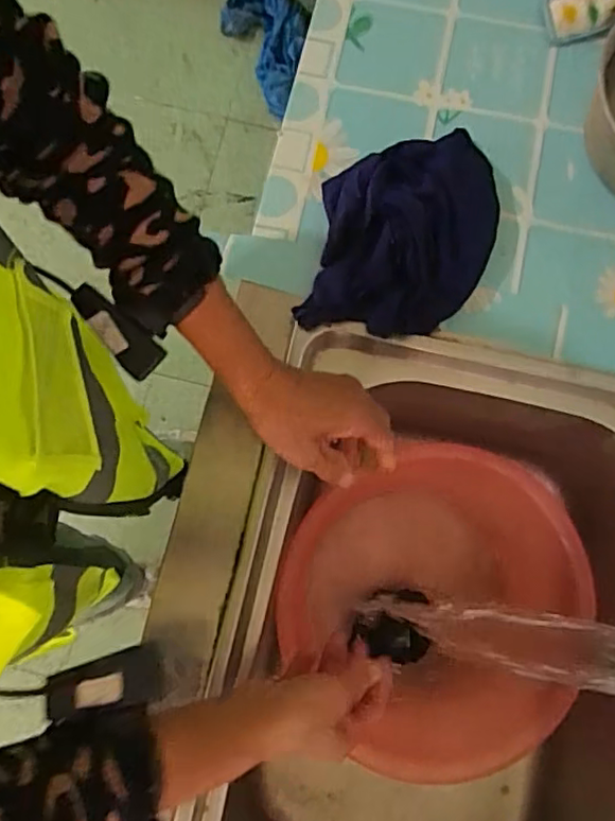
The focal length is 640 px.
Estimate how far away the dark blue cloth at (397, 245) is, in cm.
55.0
